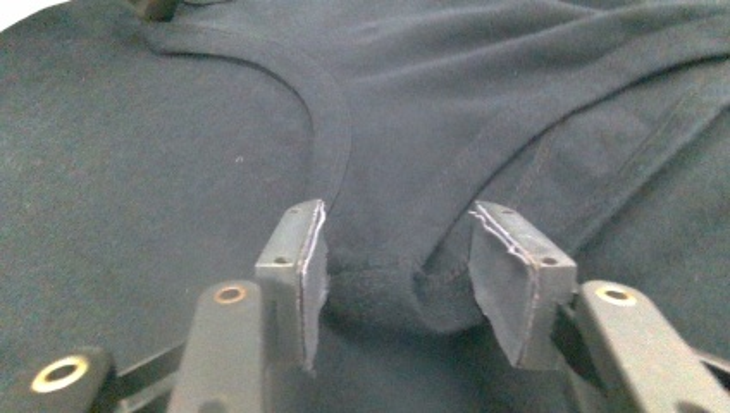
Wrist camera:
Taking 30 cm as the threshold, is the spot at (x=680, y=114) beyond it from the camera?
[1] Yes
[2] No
2
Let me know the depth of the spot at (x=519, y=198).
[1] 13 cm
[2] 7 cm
1
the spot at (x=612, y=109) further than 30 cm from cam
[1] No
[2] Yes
1
